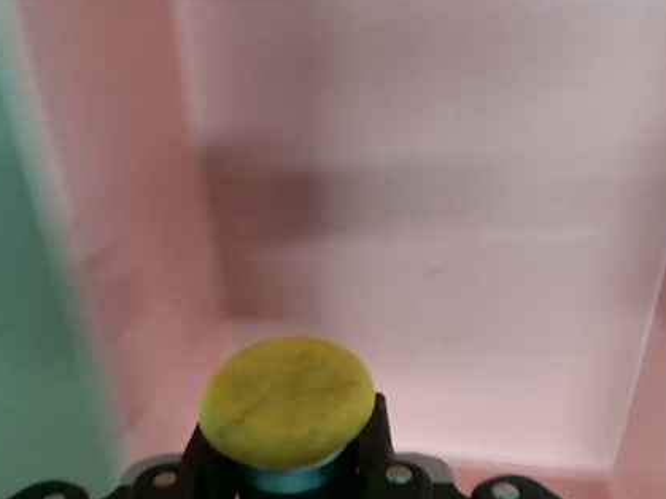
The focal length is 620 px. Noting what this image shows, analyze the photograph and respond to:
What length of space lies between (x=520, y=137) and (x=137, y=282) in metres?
0.176

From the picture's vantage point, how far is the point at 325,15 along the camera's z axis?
0.251 metres

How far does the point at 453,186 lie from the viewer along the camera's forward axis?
0.282 m

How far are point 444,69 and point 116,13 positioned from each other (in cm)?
13.2

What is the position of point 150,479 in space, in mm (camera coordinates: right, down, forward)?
(-35, 44, 121)

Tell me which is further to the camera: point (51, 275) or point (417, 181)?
point (51, 275)

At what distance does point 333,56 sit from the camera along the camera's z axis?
0.260 meters

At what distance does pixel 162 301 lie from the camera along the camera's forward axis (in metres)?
0.287

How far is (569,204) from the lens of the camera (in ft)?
0.907

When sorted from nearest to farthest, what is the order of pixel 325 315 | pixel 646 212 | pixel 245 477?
pixel 245 477 < pixel 646 212 < pixel 325 315

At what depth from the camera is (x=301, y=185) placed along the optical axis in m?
0.296

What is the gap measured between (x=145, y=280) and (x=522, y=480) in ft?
0.643

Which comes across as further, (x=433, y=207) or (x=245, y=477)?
(x=433, y=207)

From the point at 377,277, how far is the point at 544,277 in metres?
0.082

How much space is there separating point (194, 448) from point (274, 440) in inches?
0.73

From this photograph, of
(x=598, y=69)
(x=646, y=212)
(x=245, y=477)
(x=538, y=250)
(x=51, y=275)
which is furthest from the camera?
(x=51, y=275)

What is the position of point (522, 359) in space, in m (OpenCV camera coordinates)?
(0.100, 0.058, 0.328)

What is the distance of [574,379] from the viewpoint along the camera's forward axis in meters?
0.328

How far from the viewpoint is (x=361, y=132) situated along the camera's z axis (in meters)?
0.276

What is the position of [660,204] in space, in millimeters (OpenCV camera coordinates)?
(144, -20, 268)

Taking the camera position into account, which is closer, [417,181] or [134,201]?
[134,201]

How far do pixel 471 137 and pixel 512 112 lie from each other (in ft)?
0.068

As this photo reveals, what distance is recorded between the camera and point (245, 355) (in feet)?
0.498
